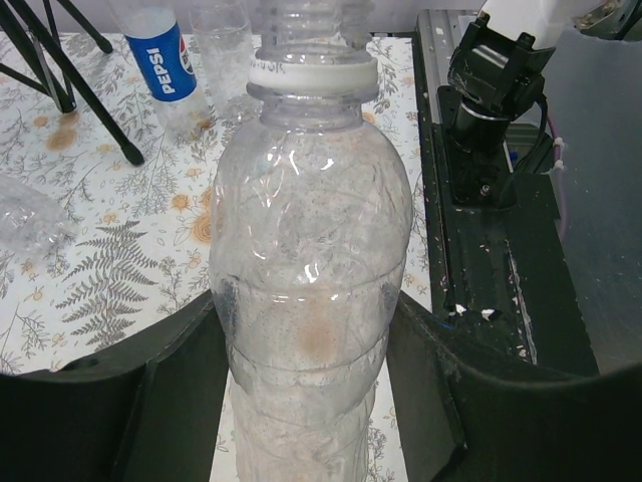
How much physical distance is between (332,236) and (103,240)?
16.15 inches

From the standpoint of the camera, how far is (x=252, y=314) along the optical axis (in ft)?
0.34

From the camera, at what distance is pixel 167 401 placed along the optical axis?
0.08m

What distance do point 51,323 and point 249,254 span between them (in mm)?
380

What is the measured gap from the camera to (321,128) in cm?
9.5

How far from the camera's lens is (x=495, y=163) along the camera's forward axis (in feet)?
1.51

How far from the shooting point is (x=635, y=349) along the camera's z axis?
13.95 inches

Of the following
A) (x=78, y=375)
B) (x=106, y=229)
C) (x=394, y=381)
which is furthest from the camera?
(x=106, y=229)

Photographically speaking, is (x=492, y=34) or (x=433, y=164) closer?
(x=492, y=34)

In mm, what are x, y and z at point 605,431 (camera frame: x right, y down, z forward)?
(30, 19, 40)

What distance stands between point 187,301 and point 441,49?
0.52 meters

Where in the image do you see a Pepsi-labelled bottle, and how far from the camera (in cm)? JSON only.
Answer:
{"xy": [166, 64], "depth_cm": 41.3}

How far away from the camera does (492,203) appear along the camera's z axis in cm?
43.7

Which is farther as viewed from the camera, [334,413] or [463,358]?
[334,413]

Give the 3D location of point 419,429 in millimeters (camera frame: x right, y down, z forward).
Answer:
(26, 44, 94)

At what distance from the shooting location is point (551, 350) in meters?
0.35

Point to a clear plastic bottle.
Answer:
(306, 251)

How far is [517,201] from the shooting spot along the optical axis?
443 mm

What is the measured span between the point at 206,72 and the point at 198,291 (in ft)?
0.88
